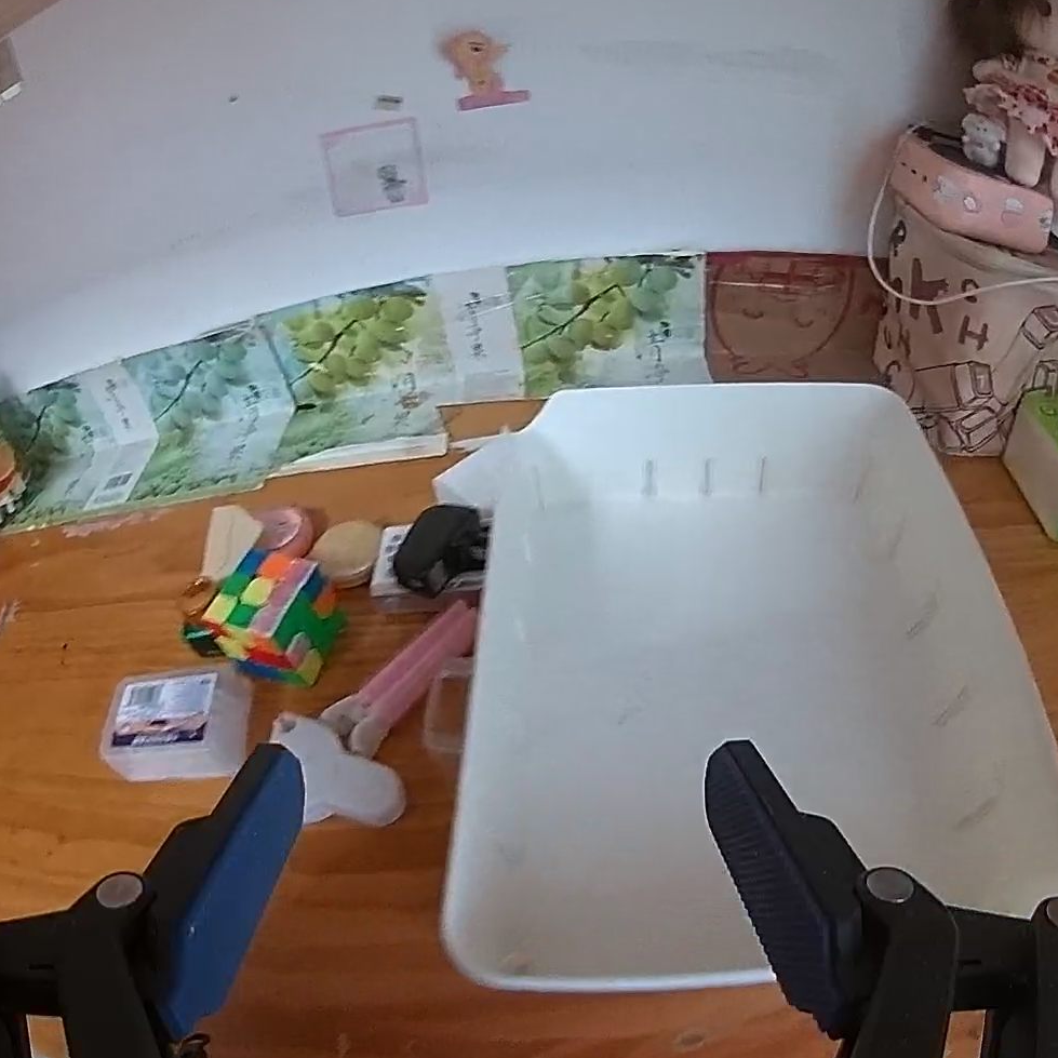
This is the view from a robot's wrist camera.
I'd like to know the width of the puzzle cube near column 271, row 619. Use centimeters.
7.5 centimeters
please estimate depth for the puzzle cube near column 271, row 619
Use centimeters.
35.4 centimeters
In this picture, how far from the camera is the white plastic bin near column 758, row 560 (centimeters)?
39.8 centimeters
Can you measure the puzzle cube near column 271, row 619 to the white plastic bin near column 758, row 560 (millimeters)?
290 millimeters
